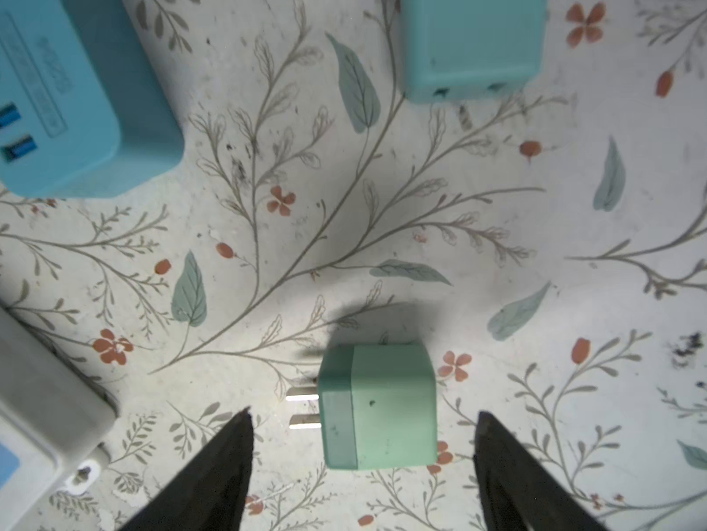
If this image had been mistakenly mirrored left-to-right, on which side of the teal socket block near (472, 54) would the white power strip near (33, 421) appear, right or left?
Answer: Right
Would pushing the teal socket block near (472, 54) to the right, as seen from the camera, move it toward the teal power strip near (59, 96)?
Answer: No
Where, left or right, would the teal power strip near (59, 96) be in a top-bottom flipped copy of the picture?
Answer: Left
